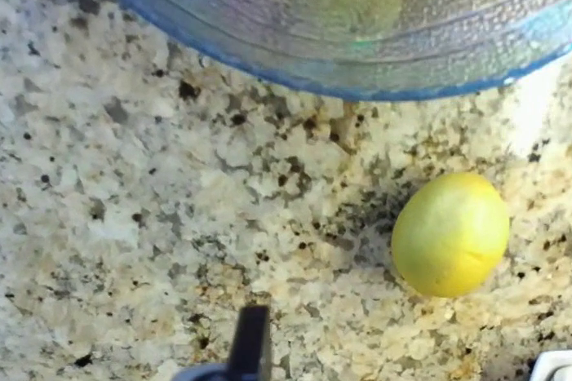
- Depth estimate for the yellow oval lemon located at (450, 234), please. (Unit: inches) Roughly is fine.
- 12 inches
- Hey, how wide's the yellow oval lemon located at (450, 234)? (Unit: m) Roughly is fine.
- 0.06 metres
